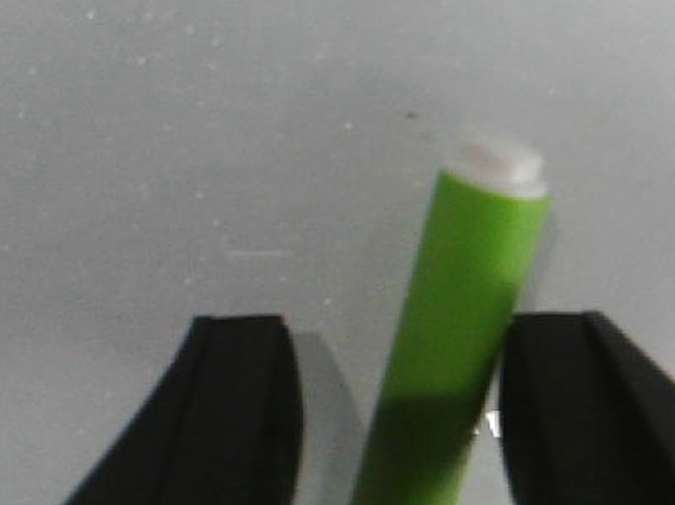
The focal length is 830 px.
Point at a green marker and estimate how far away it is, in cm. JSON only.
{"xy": [488, 206], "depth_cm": 10.3}
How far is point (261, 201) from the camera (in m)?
0.12
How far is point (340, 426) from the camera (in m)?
0.12
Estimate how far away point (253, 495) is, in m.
0.08
